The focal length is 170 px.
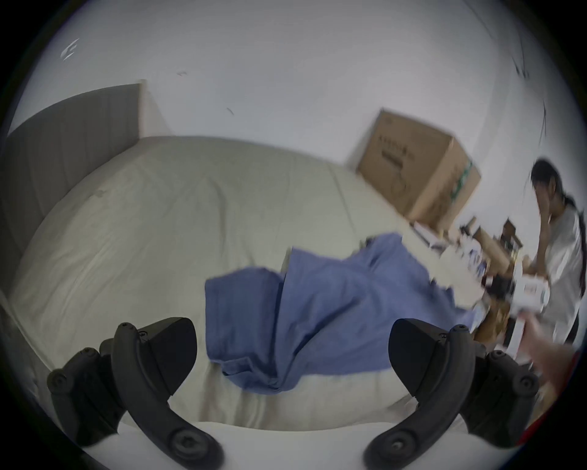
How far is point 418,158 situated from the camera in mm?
672

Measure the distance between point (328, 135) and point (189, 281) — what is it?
1.111 meters

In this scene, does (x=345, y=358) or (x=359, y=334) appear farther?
(x=359, y=334)

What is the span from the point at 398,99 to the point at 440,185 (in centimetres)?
73.1

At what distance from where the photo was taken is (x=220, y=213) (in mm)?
387

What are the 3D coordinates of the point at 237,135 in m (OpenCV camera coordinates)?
(-0.340, -0.601, 0.898)

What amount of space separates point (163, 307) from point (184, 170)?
0.475m

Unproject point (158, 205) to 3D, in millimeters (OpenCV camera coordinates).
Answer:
(-333, -76, 341)

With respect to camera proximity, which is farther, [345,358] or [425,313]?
[425,313]

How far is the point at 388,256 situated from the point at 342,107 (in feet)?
3.132

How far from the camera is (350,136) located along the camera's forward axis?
100.8cm

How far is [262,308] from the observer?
24.9 centimetres

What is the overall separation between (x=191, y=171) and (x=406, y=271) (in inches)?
29.40

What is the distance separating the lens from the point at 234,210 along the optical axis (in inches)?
16.12

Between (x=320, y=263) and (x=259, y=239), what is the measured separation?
13.7cm

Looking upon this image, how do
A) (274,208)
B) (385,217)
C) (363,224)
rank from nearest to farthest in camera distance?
(274,208), (363,224), (385,217)

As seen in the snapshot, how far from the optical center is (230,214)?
1.295 ft

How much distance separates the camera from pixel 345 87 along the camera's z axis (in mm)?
770

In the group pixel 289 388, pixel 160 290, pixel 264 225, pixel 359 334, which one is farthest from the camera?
pixel 264 225

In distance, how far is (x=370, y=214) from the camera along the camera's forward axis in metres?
0.650

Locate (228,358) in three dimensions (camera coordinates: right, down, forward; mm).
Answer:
(-87, 164, 185)

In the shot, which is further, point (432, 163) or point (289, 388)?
point (432, 163)

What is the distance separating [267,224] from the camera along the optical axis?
40.9cm
